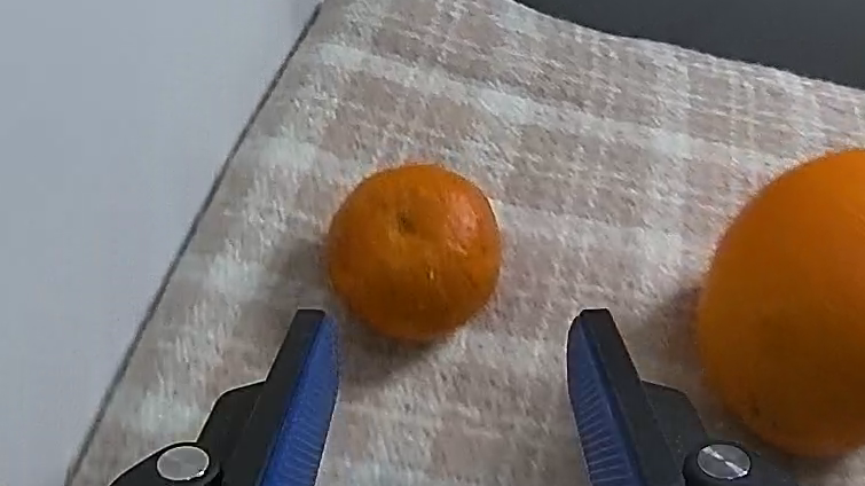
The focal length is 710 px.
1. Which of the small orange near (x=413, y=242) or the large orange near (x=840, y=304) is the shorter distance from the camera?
large orange
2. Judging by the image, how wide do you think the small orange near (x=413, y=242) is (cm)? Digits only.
3.8
